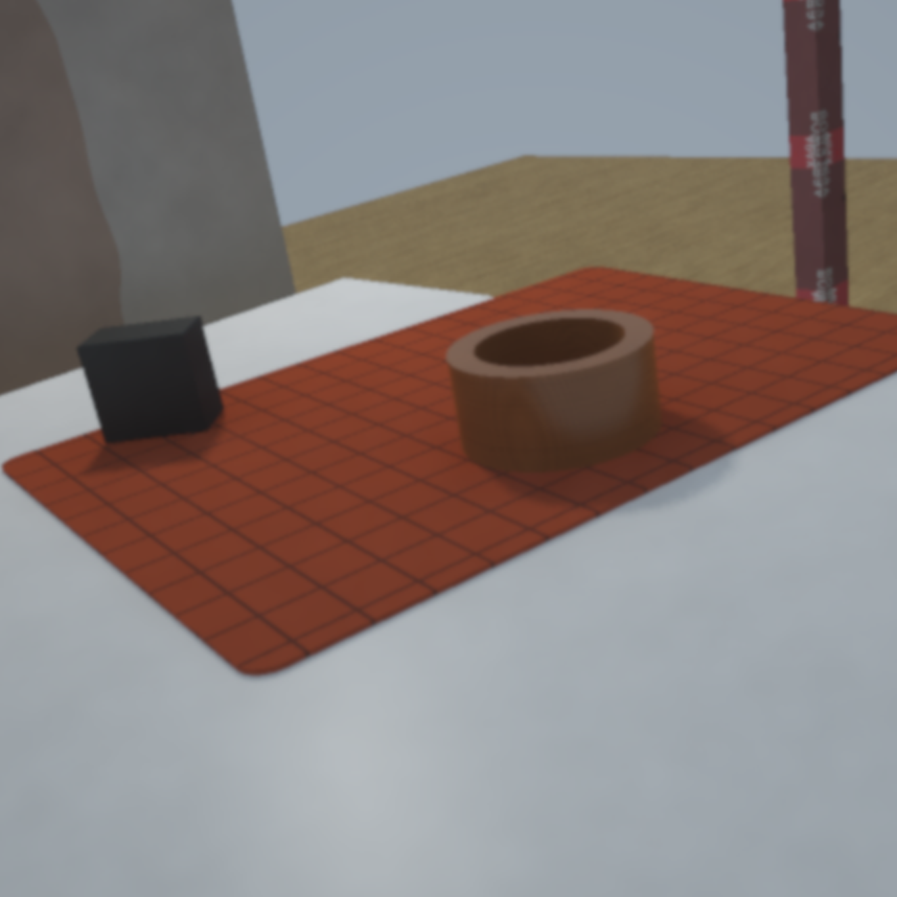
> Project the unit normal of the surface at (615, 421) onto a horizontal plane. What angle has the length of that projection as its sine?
90 deg
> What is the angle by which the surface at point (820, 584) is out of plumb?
90 deg
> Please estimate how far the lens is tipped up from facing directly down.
69 deg
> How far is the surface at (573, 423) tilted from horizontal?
90 deg
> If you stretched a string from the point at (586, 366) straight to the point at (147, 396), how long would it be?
27 cm
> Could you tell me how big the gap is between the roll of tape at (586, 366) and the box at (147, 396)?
16 cm
